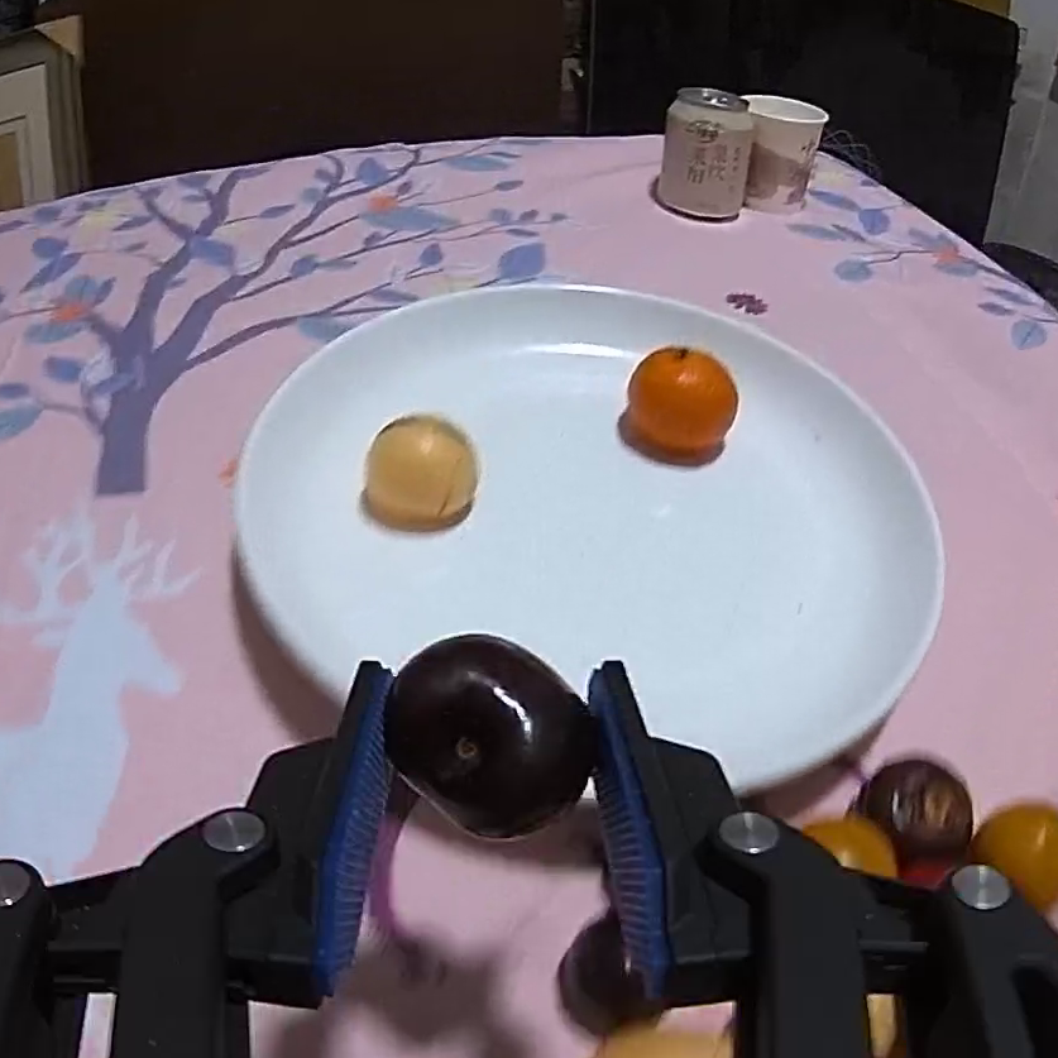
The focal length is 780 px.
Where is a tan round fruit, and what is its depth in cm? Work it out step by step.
Location: (419, 464)
Endpoints: (420, 415), (420, 530)
Size in the image = 530 - 415 = 115 px
True size ≈ 4.1 cm
Distance = focal length × true size / size in the image = 780 × 4.1 / 115 = 27.8 cm
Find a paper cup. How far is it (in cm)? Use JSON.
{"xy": [784, 127], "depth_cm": 50.2}
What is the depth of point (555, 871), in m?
0.20
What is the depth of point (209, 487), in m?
0.31
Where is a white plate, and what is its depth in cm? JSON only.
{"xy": [762, 589], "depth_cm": 26.9}
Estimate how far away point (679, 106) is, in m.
0.50
